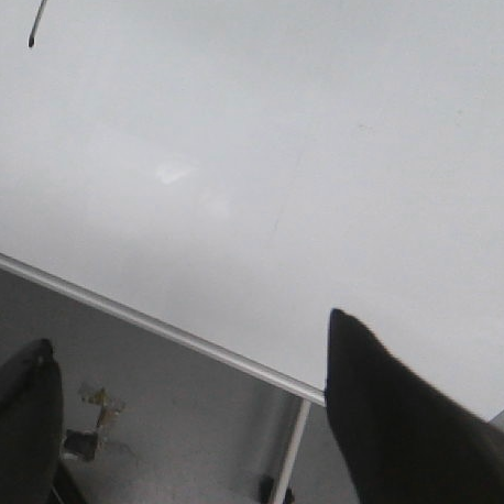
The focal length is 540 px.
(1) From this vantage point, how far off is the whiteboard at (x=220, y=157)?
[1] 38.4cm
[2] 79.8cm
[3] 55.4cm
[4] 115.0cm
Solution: [1] 38.4cm
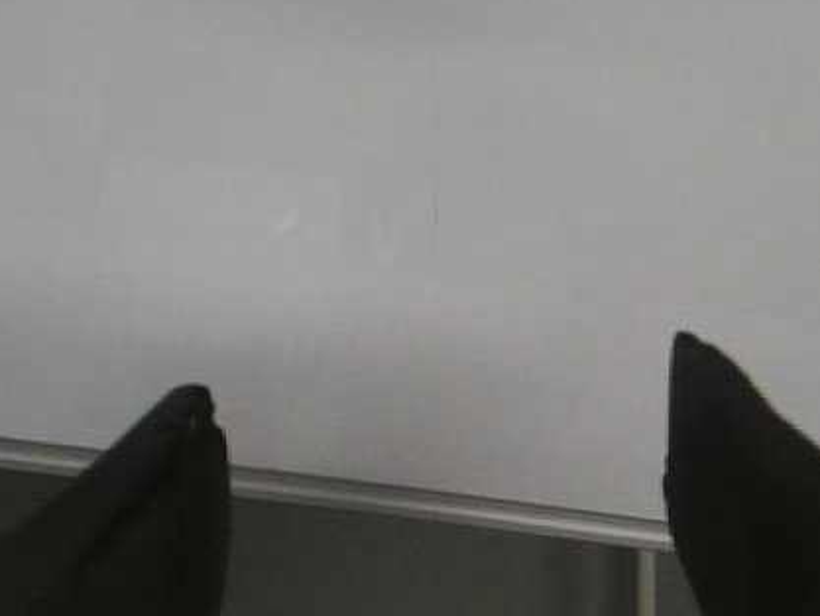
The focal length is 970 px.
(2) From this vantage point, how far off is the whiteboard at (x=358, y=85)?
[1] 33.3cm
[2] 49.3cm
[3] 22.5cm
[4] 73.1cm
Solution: [1] 33.3cm
